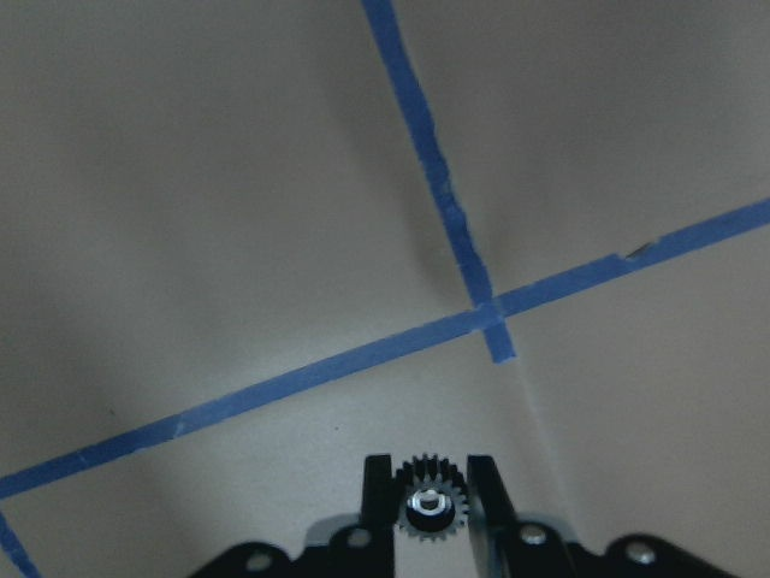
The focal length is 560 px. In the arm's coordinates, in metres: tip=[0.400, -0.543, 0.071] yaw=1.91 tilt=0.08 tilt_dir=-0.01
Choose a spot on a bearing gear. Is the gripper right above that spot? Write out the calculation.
Bearing gear: at (434, 499)
Going straight down, the gripper lands at: (428, 490)
Offset right in the picture ≈ 0.002 m
Offset up in the picture ≈ -0.002 m
Picture right, in the arm's axes = (cos(yaw), sin(yaw)) = (cos(1.91), sin(1.91)) = (-0.333, 0.943)
Picture up, in the arm's axes = (-sin(yaw), cos(yaw)) = (-0.943, -0.333)
Move = offset right * picture right + offset up * picture up = 0.002 * (-0.333, 0.943) + (-0.002) * (-0.943, -0.333) = (0.001, 0.003) m
Goal = tip + move = (0.400, -0.543) + (0.001, 0.003) = (0.401, -0.540) m
Length of the move = sqrt(0.001^2 + 0.003^2) = 0.003 m
Lined up (within 0.02 m)? 0.003 < 0.02, so yes
